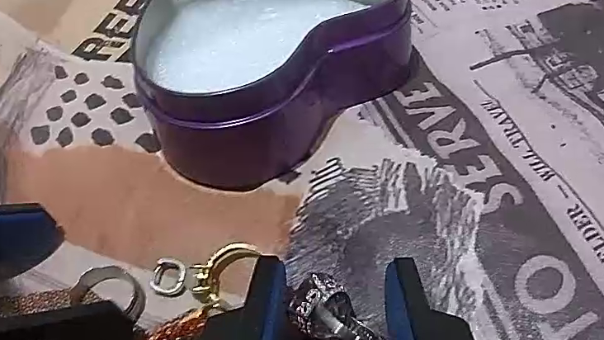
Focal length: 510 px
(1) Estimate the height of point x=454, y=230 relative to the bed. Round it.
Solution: Relative to the bed, the height of point x=454, y=230 is 0 centimetres.
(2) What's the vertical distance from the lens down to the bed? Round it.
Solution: The camera is 11 centimetres above the bed.
